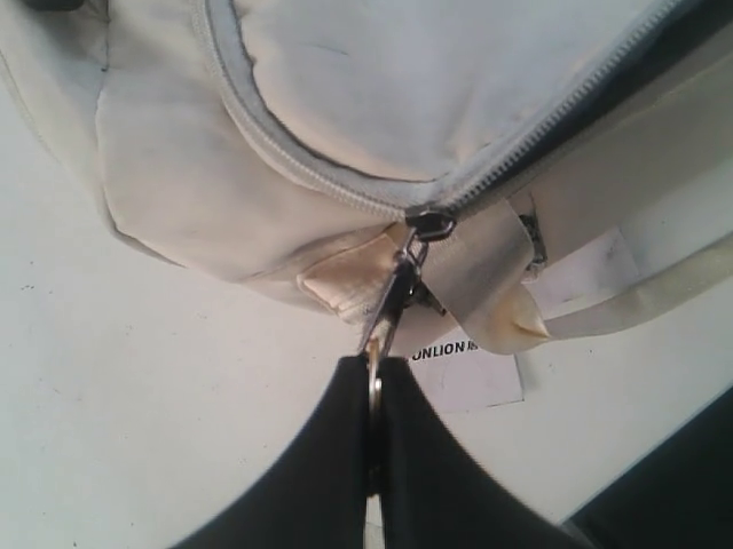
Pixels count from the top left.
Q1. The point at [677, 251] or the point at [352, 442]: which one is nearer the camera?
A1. The point at [352, 442]

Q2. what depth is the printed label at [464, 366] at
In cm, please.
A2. Approx. 30.7 centimeters

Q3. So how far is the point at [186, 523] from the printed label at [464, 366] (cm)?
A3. Approx. 17.8 centimeters

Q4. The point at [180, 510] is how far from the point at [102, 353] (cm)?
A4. Approx. 10.4 centimeters

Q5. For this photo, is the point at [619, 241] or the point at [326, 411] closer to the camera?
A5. The point at [326, 411]

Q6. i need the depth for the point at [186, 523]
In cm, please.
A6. Approx. 31.7 centimeters

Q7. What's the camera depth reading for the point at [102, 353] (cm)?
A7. Approx. 34.6 centimeters

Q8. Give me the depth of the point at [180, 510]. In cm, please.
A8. Approx. 32.0 centimeters

